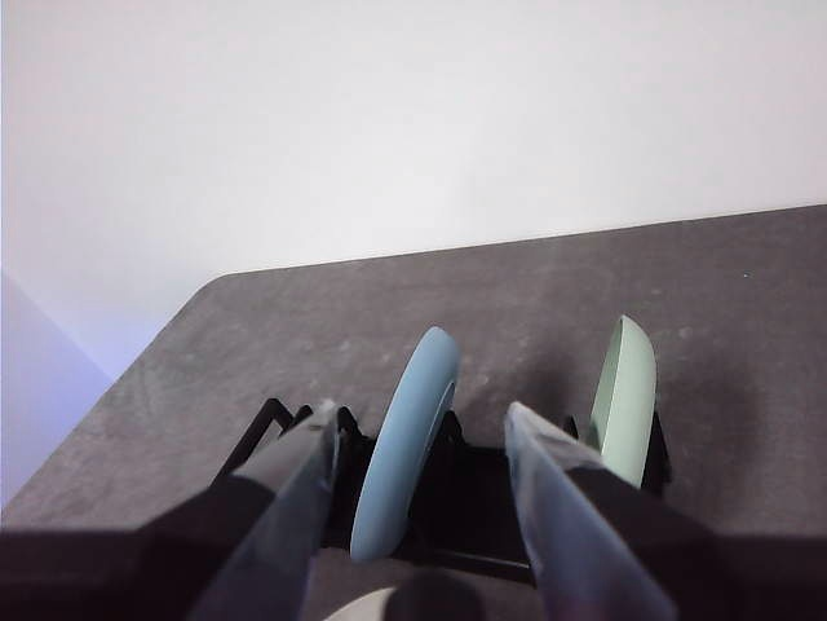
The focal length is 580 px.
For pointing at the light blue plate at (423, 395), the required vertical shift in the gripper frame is down.
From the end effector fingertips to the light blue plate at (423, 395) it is 276 mm.
